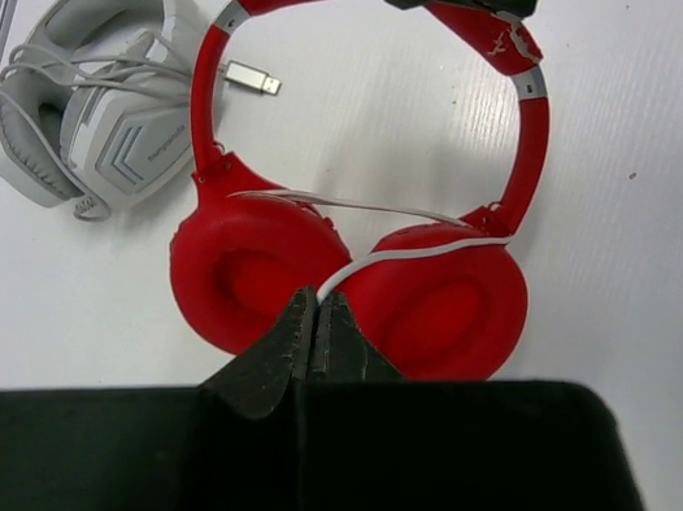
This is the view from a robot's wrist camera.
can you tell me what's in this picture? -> a dark gripper is at a pale cable in front of a worn red pair of headphones, with a white and grey headset and a usb plug behind.
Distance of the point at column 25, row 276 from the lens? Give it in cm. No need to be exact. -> 48 centimeters.
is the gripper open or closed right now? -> it looks closed, with the tips together around a thin cable.
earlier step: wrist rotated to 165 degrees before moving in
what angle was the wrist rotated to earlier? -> it was rotated to 165 degrees.
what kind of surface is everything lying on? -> a plain white surface
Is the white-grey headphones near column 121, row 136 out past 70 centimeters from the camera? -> No.
